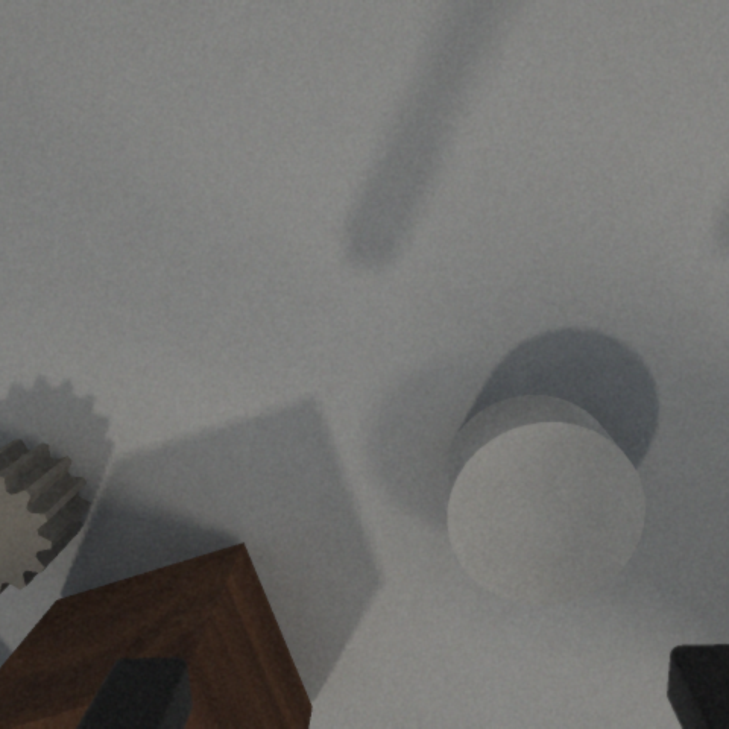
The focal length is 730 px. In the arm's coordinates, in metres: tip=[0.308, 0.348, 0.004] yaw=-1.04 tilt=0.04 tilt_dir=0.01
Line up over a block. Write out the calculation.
Block: at (154, 620)
Going straight down, the gripper lands at: (418, 478)
Error right in the image ≈ -0.054 m
Error up in the image ≈ -0.017 m
Image right, in the arm's axes = (cos(yaw), sin(yaw)) = (cos(-1.04), sin(-1.04)) = (0.506, -0.862)
Image up, in the arm's axes = (-sin(yaw), cos(yaw)) = (0.862, 0.506)
Move = error right * image right + error up * image up = -0.054 * (0.506, -0.862) + (-0.017) * (0.862, 0.506) = (-0.042, 0.038) m
Goal = tip + move = (0.308, 0.348) + (-0.042, 0.038) = (0.266, 0.386) m
Distance to move = sqrt((-0.042)^2 + 0.038^2) = 0.057 m
Lined up before the move (within 0.02 m)? 0.057 >= 0.02, so no
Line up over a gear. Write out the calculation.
Gear: at (17, 511)
Going straight down, the gripper lands at: (418, 478)
Error right in the image ≈ -0.080 m
Error up in the image ≈ 0.004 m
Image right, in the arm's axes = (cos(yaw), sin(yaw)) = (cos(-1.04), sin(-1.04)) = (0.506, -0.862)
Image up, in the arm's axes = (-sin(yaw), cos(yaw)) = (0.862, 0.506)
Move = error right * image right + error up * image up = -0.080 * (0.506, -0.862) + 0.004 * (0.862, 0.506) = (-0.037, 0.071) m
Goal = tip + move = (0.308, 0.348) + (-0.037, 0.071) = (0.271, 0.419) m
Distance to move = sqrt((-0.037)^2 + 0.071^2) = 0.080 m
Lined up before the move (within 0.02 m)? 0.080 >= 0.02, so no
